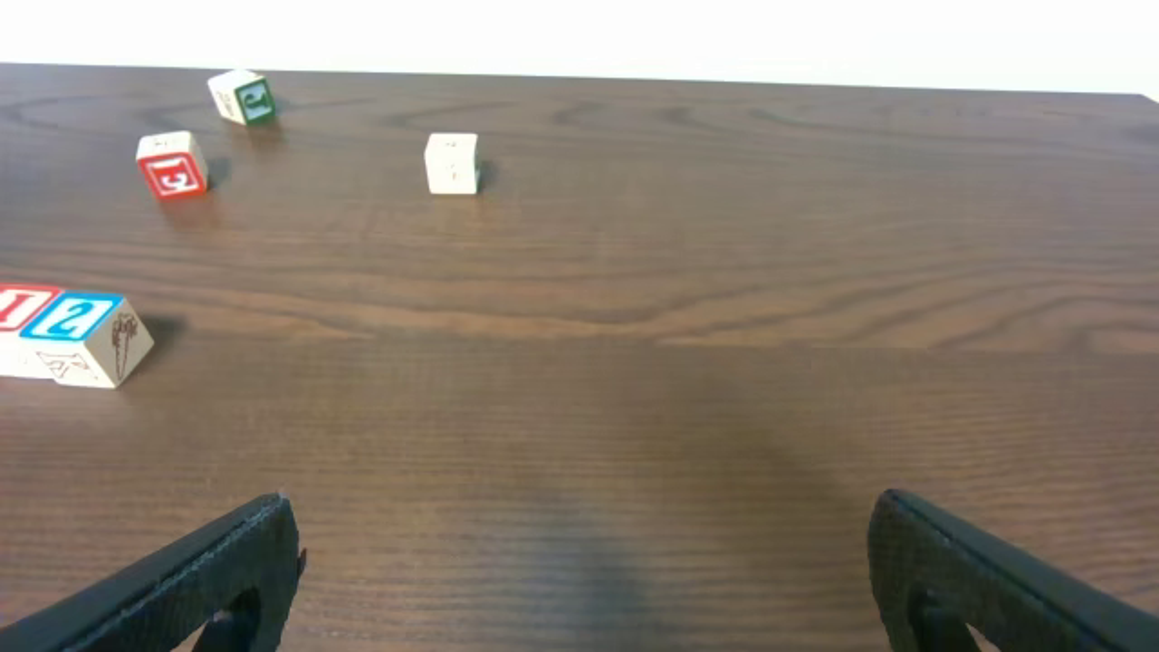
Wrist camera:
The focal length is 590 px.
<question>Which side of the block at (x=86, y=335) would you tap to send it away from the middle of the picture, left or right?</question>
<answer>right</answer>
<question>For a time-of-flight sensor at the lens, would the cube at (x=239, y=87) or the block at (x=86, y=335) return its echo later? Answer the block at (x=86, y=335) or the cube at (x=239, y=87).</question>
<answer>the cube</answer>
